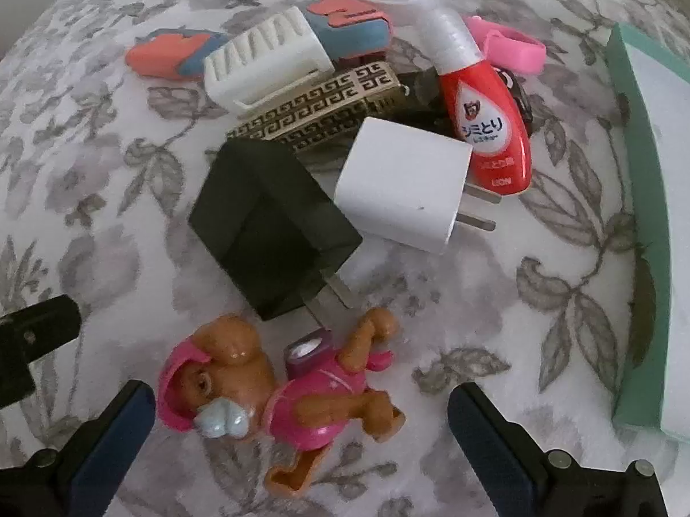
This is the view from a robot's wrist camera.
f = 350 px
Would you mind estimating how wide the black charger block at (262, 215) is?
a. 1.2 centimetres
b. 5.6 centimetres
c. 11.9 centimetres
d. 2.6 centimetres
b. 5.6 centimetres
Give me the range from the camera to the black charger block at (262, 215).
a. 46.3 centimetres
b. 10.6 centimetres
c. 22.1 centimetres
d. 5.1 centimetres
b. 10.6 centimetres
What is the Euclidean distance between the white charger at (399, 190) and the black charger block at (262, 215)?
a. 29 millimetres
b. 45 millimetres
b. 45 millimetres
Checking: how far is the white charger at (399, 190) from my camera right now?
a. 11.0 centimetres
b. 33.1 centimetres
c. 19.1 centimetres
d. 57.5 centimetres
a. 11.0 centimetres
